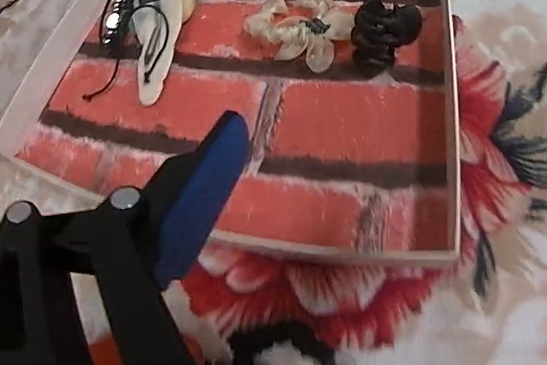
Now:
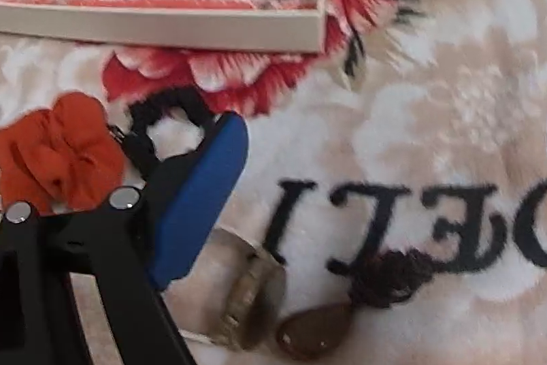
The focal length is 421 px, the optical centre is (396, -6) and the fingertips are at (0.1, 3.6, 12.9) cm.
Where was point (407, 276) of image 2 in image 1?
out of view
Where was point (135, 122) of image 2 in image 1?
[238, 357]
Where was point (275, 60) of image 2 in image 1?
[393, 276]
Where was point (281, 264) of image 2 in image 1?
out of view
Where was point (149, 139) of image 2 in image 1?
out of view
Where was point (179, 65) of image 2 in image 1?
[276, 277]
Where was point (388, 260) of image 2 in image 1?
out of view
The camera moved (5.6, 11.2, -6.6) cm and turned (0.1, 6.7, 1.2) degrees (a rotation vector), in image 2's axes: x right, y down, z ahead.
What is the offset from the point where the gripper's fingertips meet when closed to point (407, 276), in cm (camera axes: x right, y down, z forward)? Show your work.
Match in image 1: out of view, so can't triangulate
Depth ≈ 14.4 cm
Right of the camera ≈ 0.4 cm
Down from the camera ≈ 11.5 cm
From the fingertips = (right, down, depth) − fingertips = (0.4, 11.5, 14.4) − (0.1, 3.6, 12.9) = (0.3, 7.9, 1.5) cm
Would the fingertips close on that exact spot? no
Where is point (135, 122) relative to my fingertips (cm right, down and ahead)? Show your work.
Match in image 1: (238, 357)
Lens distortion: too large to triangulate
Depth ≈ 19.1 cm
Right of the camera ≈ -14.4 cm
Down from the camera ≈ 7.1 cm
From the fingertips = (right, down, depth) − fingertips = (-14.4, 7.1, 19.1) − (0.1, 3.6, 12.9) = (-14.5, 3.5, 6.2) cm
Would the fingertips close on that exact spot? no
